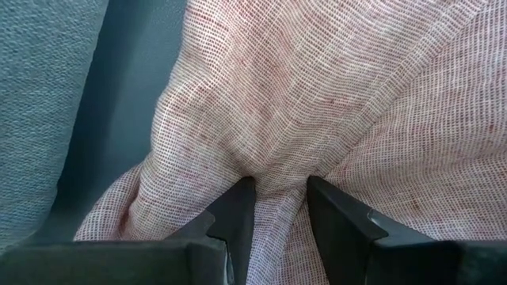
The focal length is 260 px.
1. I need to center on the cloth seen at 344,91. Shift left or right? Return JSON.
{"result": "right"}
